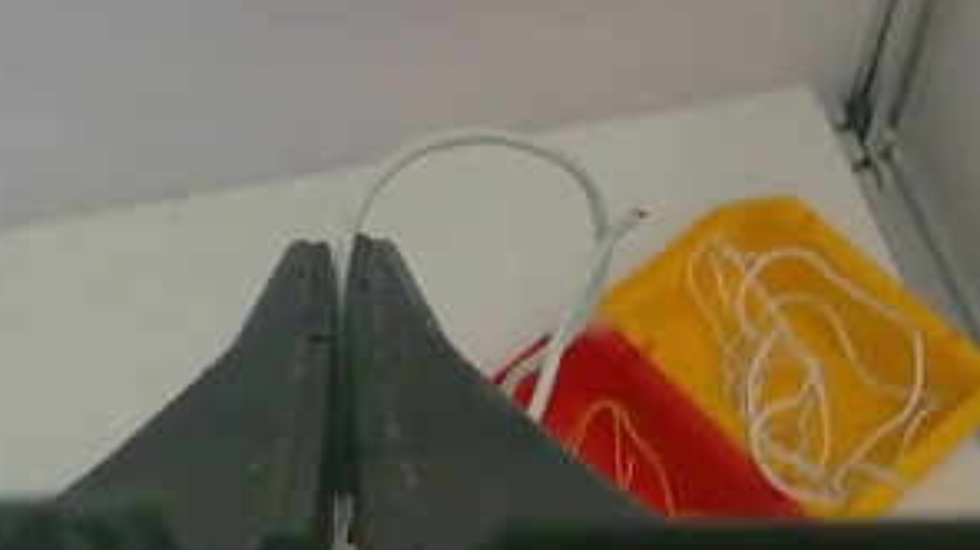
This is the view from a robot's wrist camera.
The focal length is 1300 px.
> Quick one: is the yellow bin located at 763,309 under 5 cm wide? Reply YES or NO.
NO
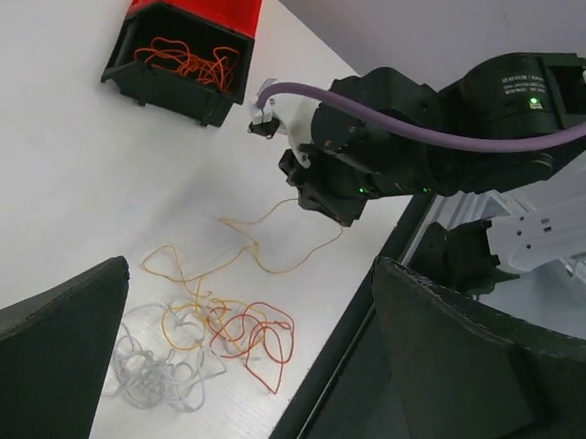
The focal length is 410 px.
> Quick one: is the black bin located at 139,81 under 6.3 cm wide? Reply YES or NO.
NO
